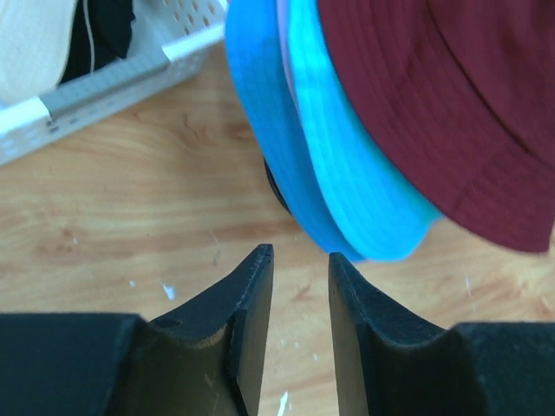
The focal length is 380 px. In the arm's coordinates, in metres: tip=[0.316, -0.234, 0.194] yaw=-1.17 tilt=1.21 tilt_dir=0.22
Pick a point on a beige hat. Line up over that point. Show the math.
Beige hat: pixel (3, 38)
Where the gripper would land: (207, 290)
Gap right in the picture ≈ -0.156 m
Gap up in the picture ≈ 0.144 m
Picture right, in the arm's axes = (cos(yaw), sin(yaw)) = (cos(-1.17), sin(-1.17)) = (0.390, -0.921)
Picture up, in the arm's axes = (-sin(yaw), cos(yaw)) = (0.921, 0.390)
Move = gap right × picture right + gap up × picture up = -0.156 × (0.390, -0.921) + 0.144 × (0.921, 0.390) = (0.072, 0.200) m
Goal = tip + move = (0.316, -0.234) + (0.072, 0.200) = (0.388, -0.034) m
Length of the move = √(0.072² + 0.200²) = 0.213 m
Already lined up (within 0.02 m)? 0.213 ≥ 0.02, so no
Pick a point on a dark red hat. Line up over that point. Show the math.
Dark red hat: pixel (493, 84)
Where the gripper would land: (207, 290)
Gap right in the picture ≈ 0.074 m
Gap up in the picture ≈ 0.079 m
Picture right, in the arm's axes = (cos(yaw), sin(yaw)) = (cos(-1.17), sin(-1.17)) = (0.390, -0.921)
Picture up, in the arm's axes = (-sin(yaw), cos(yaw)) = (0.921, 0.390)
Move = gap right × picture right + gap up × picture up = 0.074 × (0.390, -0.921) + 0.079 × (0.921, 0.390) = (0.102, -0.037) m
Goal = tip + move = (0.316, -0.234) + (0.102, -0.037) = (0.418, -0.271) m
Length of the move = √(0.102² + (-0.037)²) = 0.109 m
Already lined up (within 0.02 m)? 0.109 ≥ 0.02, so no
